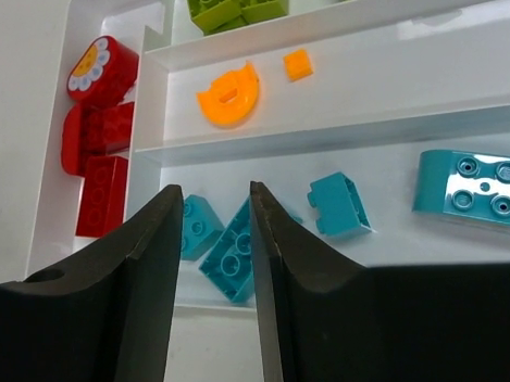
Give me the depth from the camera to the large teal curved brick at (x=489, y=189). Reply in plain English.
Maybe 19.3 cm.
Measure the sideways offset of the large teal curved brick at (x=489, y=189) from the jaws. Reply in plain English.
Looks like 12.3 cm right.
